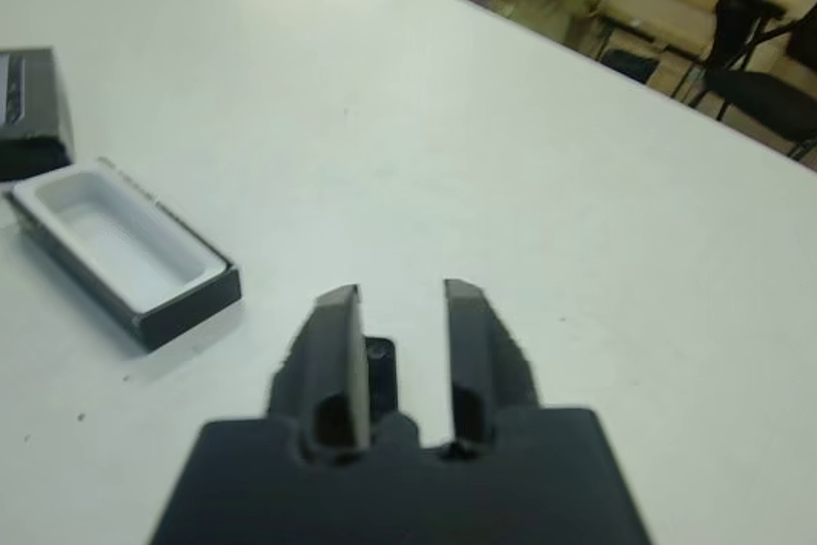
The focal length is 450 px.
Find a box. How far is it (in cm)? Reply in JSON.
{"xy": [83, 201], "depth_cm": 23.2}
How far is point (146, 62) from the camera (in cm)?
34.9
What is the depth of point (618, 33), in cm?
241.3
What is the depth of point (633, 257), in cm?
30.8
